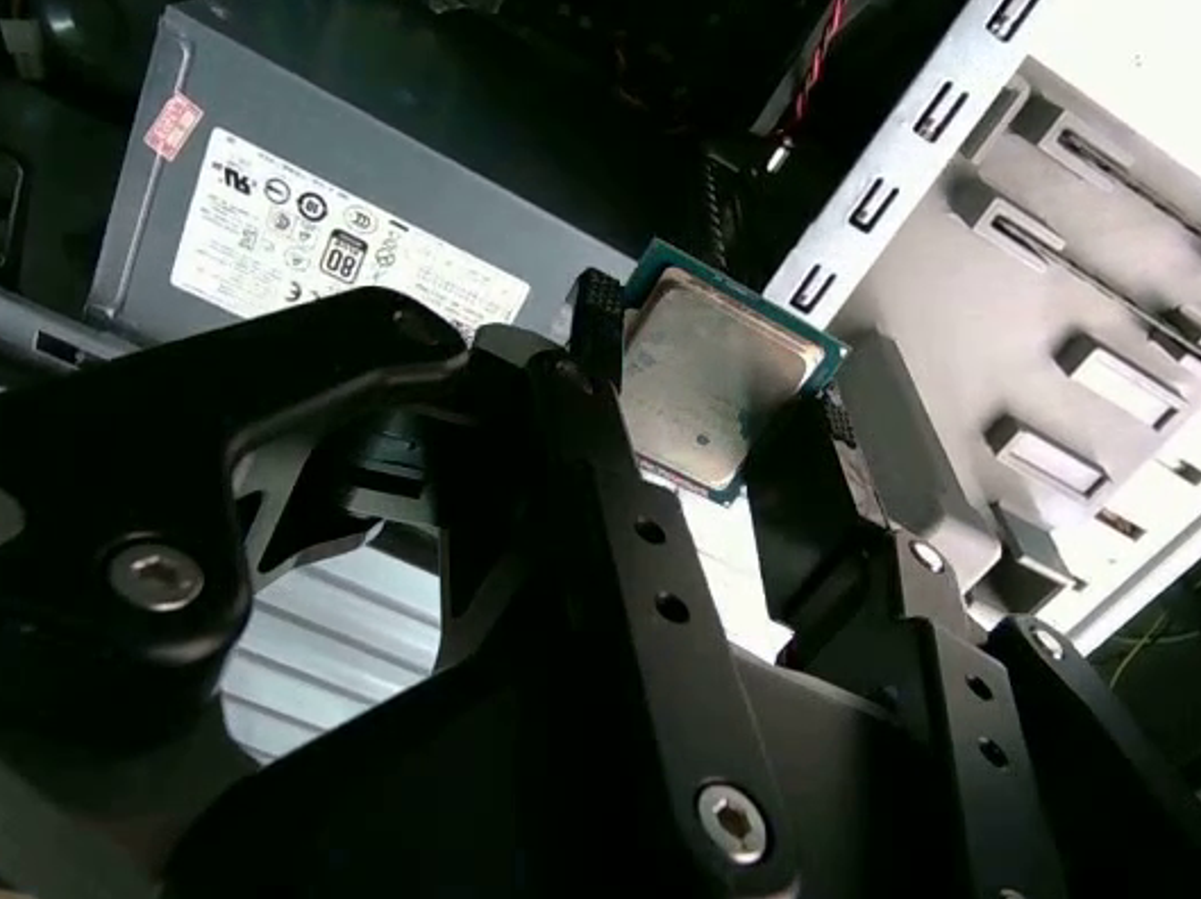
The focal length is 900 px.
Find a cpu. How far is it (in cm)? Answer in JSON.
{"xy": [714, 387], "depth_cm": 14.8}
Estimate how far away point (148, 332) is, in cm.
22.3
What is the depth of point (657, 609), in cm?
8.1
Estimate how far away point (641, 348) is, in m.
0.14
